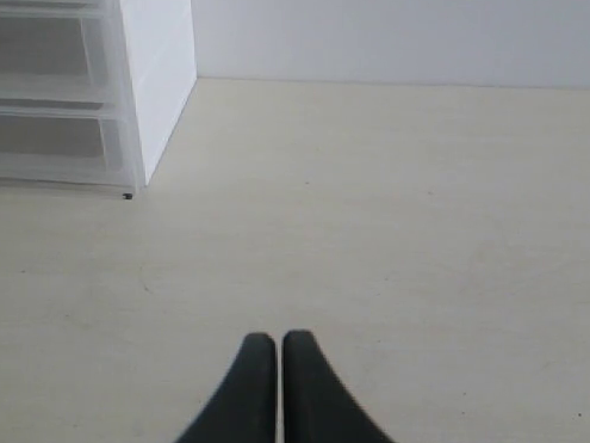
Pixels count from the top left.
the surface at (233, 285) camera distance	39.6 cm
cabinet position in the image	(155, 50)
